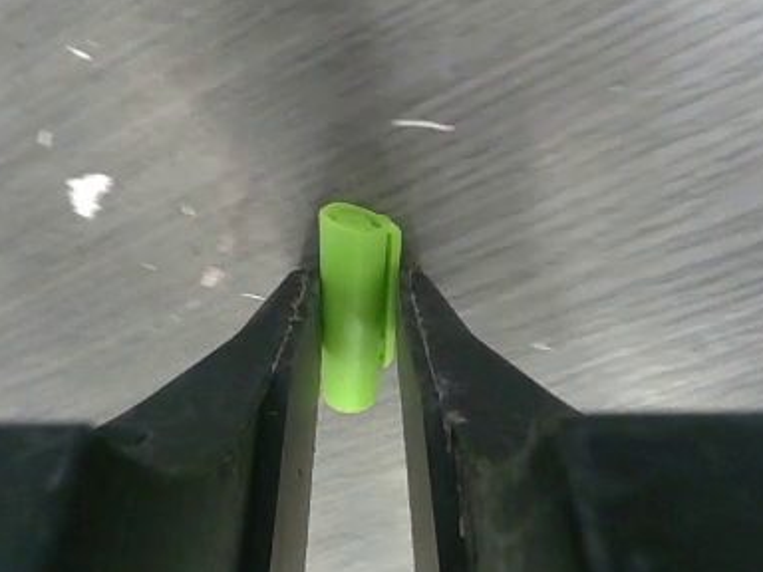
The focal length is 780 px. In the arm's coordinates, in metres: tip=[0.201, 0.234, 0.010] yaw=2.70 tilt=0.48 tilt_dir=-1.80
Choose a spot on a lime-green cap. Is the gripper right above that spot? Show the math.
Lime-green cap: pixel (360, 241)
Where the gripper would land: (353, 285)
Gap right in the image ~ 0.002 m
Gap up in the image ~ 0.013 m
Image right, in the arm's axes = (cos(yaw), sin(yaw)) = (cos(2.70), sin(2.70)) = (-0.904, 0.427)
Image up, in the arm's axes = (-sin(yaw), cos(yaw)) = (-0.427, -0.904)
Move = gap right * image right + gap up * image up = 0.002 * (-0.904, 0.427) + 0.013 * (-0.427, -0.904) = (-0.007, -0.011) m
Target = tip + move = (0.201, 0.234) + (-0.007, -0.011) = (0.194, 0.223) m
Distance to move = sqrt((-0.007)**2 + (-0.011)**2) = 0.013 m
Lined up (within 0.02 m)? 0.013 < 0.02, so yes
